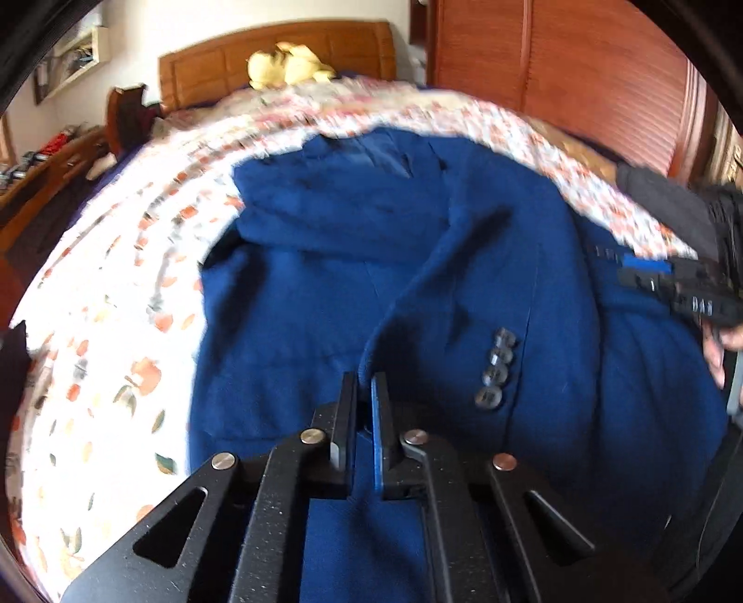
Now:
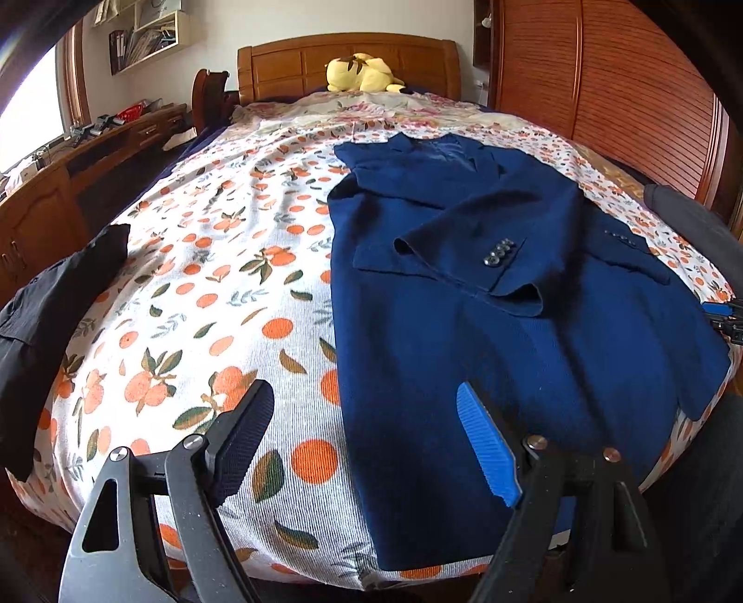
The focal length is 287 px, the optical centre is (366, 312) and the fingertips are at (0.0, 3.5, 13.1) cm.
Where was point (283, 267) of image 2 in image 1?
[147, 398]
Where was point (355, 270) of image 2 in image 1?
[206, 435]
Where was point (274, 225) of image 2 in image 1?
[143, 318]
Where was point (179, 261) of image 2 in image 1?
[63, 379]
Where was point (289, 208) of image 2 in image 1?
[162, 282]
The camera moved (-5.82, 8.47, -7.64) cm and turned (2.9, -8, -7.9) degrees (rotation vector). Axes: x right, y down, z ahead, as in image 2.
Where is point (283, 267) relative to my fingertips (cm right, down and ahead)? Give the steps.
Same point in image 1: (147, 398)
Lens distortion: too large to triangulate
Estimated depth ≈ 23.2 cm
Right of the camera ≈ -7.0 cm
Down from the camera ≈ -3.8 cm
Offset = (right, down, depth) - fingertips = (-7.0, -3.8, 23.2) - (0.0, 3.5, 13.1) = (-7.0, -7.3, 10.1) cm
Between the fingers? no
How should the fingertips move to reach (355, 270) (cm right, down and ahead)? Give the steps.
Same point in image 1: (206, 435)
Lens distortion: too large to triangulate
Estimated depth ≈ 19.2 cm
Right of the camera = (x - centre x) · depth / focal length = (355 - 366) · 19.2 / 287 = -0.7 cm
Down from the camera = (y - centre y) · depth / focal length = (270 - 312) · 19.2 / 287 = -2.8 cm
Offset = (right, down, depth) - fingertips = (-0.7, -2.8, 19.2) - (0.0, 3.5, 13.1) = (-0.7, -6.3, 6.1) cm
Between the fingers? no
